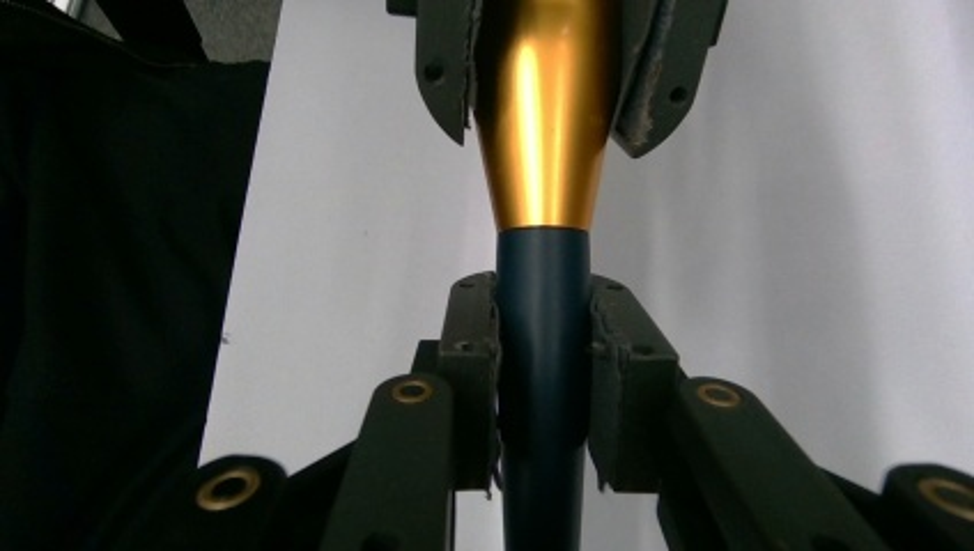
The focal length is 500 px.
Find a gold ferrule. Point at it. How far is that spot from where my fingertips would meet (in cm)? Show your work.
Where the fingertips would meet: at (525, 313), depth ~ 11.2 cm
Gold ferrule: at (545, 42), depth ~ 7.3 cm
Forward = object depth - fingertip depth = 7.3 - 11.2 = -3.9 cm
Right of the fingertips ~ 0.0 cm
Down from the fingertips ~ -4.3 cm
Straight-line distance = sqrt(forward**2 + right**2 + down**2) = sqrt((-3.9)**2 + 0.0**2 + (-4.3)**2) = 5.8 cm
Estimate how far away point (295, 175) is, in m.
0.178
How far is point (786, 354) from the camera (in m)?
0.159
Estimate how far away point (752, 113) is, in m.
0.181
